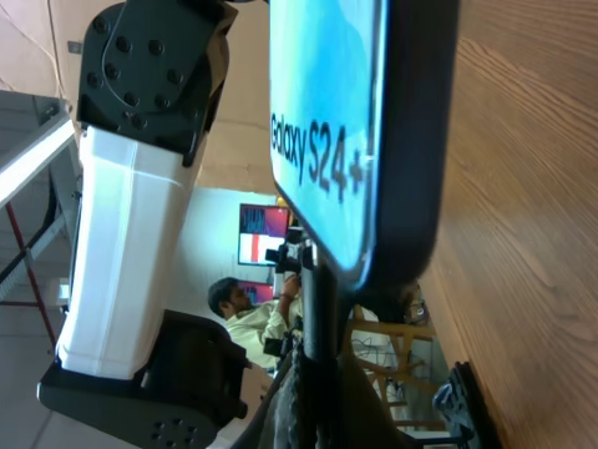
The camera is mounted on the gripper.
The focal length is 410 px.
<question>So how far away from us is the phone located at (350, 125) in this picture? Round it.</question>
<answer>Depth: 5 cm.</answer>
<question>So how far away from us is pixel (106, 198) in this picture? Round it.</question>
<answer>Depth: 24 cm.</answer>
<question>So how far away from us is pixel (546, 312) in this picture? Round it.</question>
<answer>Depth: 40 cm.</answer>
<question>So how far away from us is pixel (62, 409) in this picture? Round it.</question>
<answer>Depth: 30 cm.</answer>
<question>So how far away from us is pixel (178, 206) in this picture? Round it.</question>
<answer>Depth: 25 cm.</answer>
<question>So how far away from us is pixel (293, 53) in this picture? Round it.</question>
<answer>Depth: 8 cm.</answer>
